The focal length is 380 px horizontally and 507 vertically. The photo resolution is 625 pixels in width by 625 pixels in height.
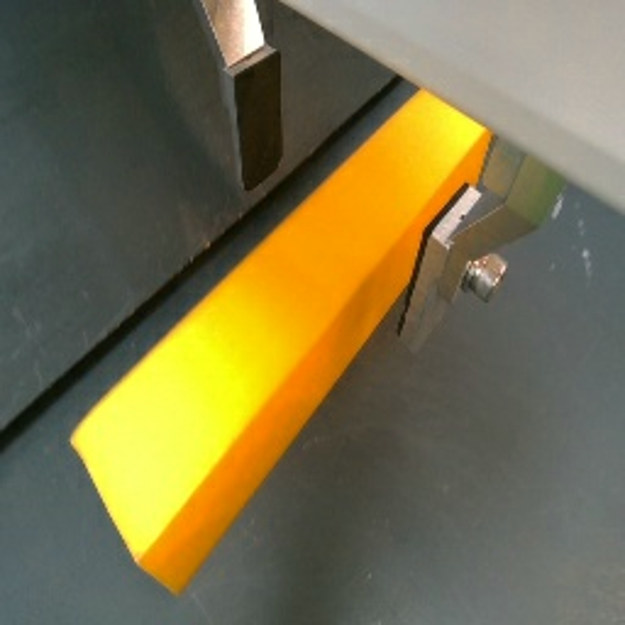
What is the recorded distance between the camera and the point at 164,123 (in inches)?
6.66

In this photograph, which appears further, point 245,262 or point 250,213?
point 250,213

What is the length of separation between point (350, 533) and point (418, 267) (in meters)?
0.071

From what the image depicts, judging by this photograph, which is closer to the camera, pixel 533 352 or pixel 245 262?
pixel 245 262

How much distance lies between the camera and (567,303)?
0.173 meters

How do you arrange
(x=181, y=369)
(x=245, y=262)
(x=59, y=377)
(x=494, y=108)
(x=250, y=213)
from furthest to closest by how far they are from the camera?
(x=250, y=213) > (x=59, y=377) > (x=245, y=262) > (x=181, y=369) > (x=494, y=108)

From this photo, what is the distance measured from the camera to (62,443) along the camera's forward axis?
0.144 m

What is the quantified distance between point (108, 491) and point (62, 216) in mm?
91

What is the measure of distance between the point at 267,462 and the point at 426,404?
0.212 ft

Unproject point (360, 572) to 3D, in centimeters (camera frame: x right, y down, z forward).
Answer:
(1.8, 6.3, 12.3)

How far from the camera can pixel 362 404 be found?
151 millimetres

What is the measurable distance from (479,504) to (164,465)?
0.345ft

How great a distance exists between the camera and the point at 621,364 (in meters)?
0.158

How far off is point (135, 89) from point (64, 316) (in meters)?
0.077

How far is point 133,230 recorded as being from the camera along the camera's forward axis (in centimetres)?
16.2

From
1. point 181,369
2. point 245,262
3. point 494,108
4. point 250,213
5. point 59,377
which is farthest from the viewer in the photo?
point 250,213

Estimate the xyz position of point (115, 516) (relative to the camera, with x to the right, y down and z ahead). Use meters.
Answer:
(-0.048, 0.039, 0.097)

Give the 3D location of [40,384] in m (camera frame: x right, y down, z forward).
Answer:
(-0.101, 0.020, 0.145)

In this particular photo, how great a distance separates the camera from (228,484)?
114 millimetres

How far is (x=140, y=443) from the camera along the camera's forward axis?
106mm

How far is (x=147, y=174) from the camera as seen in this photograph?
16.5cm

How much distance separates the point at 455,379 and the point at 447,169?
66mm

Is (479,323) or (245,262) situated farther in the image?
(479,323)
